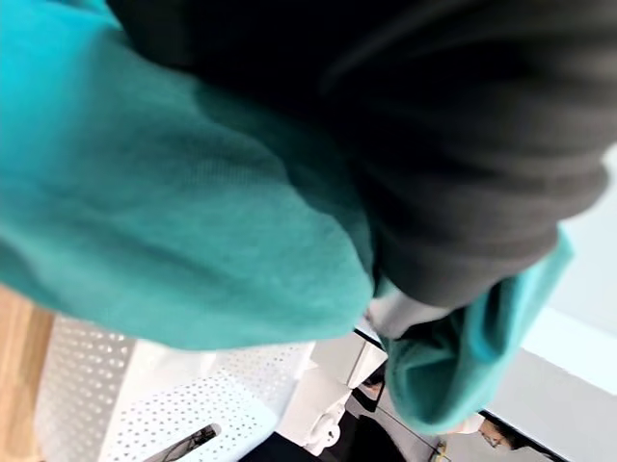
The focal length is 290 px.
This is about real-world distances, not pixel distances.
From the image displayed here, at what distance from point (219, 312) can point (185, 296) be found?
1.0 centimetres

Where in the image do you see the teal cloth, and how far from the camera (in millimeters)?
(183, 221), 80 millimeters

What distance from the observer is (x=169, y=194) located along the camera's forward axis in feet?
0.27

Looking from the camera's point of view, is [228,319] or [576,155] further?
[228,319]

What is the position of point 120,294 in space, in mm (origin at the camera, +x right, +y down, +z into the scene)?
(-54, 15, 81)

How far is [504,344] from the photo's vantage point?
91 millimetres

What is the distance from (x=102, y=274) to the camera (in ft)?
0.26

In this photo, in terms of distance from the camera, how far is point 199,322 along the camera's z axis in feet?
0.28

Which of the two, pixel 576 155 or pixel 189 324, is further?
pixel 189 324

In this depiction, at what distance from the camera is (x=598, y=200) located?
0.07 meters

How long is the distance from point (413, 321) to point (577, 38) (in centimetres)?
7.8

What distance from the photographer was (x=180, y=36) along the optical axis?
0.07 m

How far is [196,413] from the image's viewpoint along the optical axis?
0.40 m

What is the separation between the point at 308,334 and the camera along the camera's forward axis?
0.10m

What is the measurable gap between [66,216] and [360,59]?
8.3 cm

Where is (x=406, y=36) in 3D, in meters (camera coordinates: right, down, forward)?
(0.017, -0.040, 0.057)

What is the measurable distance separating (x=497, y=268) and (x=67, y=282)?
11.6 cm
